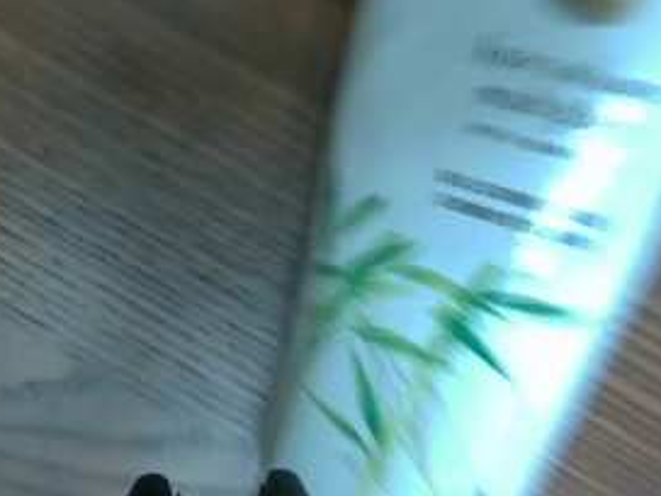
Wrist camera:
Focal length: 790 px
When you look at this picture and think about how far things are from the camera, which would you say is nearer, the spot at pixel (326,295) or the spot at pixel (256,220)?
The spot at pixel (326,295), I think.
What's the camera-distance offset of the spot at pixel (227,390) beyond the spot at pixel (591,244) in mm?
Around 54 mm, I think.
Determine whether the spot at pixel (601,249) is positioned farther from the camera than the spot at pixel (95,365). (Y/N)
N
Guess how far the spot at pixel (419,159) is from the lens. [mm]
The spot at pixel (419,159) sits about 127 mm away.
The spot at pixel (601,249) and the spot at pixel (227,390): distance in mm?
That's roughly 89 mm.
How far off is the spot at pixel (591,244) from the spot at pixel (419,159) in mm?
Straight line: 29 mm.
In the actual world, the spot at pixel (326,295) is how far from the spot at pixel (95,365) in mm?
Somewhere around 72 mm.
